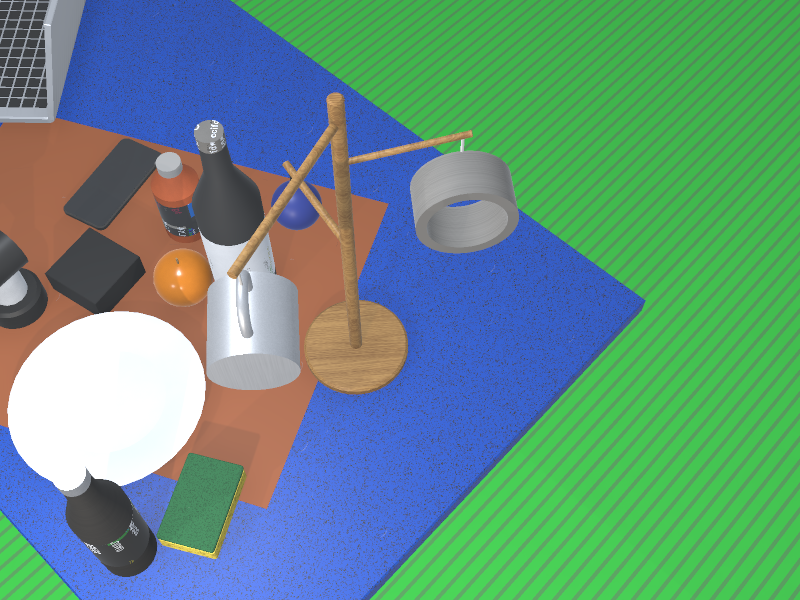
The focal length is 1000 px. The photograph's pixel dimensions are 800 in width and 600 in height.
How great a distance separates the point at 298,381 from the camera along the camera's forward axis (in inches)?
47.13

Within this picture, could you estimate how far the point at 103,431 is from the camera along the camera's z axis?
45.68 inches

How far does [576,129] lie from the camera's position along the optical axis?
240.7 cm

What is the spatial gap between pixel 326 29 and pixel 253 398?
1.61m

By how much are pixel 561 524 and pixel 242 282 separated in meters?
1.28

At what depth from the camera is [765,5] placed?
261.9cm

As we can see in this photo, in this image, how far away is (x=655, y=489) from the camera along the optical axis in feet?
6.39

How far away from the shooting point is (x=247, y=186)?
42.60 inches

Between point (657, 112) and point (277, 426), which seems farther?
point (657, 112)

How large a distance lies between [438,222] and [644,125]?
5.219ft

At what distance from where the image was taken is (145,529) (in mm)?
1046

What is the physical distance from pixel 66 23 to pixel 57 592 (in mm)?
1053

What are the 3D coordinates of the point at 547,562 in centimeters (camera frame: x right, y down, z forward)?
(27.7, 49.3, 187.5)

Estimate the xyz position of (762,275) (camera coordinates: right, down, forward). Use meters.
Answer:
(0.797, -0.054, 2.196)

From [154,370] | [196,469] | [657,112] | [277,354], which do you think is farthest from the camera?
[657,112]

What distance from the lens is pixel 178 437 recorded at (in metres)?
1.15

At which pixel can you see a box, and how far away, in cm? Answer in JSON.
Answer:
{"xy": [95, 272], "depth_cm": 123.0}
